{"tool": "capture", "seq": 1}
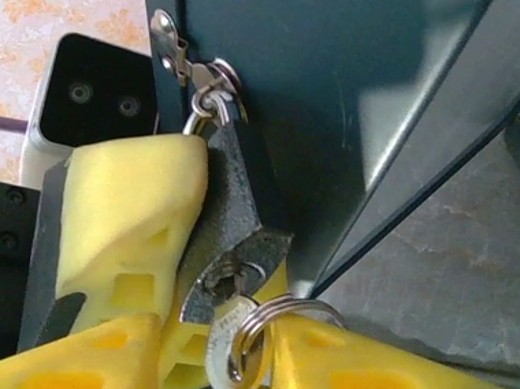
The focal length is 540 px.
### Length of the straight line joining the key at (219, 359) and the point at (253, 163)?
about 35 mm

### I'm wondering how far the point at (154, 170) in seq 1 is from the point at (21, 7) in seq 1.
about 612 mm

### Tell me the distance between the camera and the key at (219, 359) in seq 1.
about 93 mm

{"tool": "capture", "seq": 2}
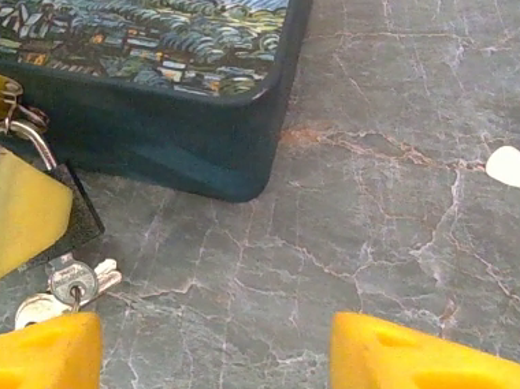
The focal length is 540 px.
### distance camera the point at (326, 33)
about 240 mm

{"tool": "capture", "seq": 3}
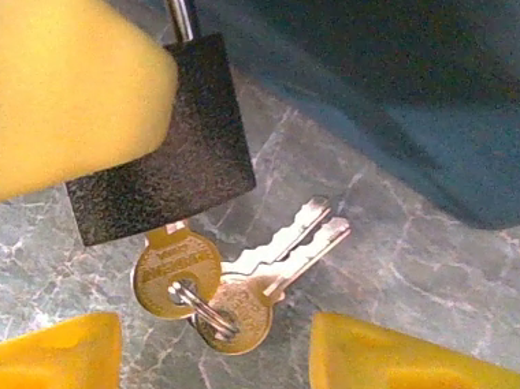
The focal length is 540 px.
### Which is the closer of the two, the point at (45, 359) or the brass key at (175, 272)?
the point at (45, 359)

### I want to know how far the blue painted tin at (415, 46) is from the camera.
about 70 mm

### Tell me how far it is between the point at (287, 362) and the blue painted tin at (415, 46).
about 73 mm

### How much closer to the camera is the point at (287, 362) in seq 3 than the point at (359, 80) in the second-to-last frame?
112 mm

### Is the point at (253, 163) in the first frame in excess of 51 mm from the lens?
yep

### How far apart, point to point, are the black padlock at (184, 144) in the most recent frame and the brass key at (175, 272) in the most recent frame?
about 28 mm

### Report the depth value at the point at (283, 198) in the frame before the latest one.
about 208 mm

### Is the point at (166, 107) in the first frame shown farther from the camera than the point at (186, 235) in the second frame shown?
nope

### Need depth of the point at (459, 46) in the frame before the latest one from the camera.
about 236 mm

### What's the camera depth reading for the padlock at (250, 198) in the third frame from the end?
about 95 mm

